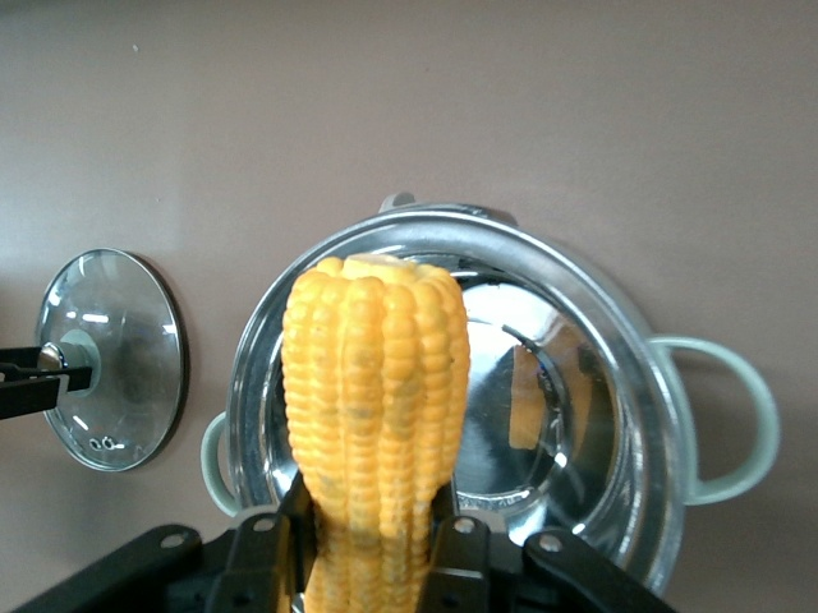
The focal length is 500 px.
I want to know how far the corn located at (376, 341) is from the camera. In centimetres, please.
11.5 cm.
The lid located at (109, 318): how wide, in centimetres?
11.3 cm.
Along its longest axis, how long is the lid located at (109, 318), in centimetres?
23.2 cm.
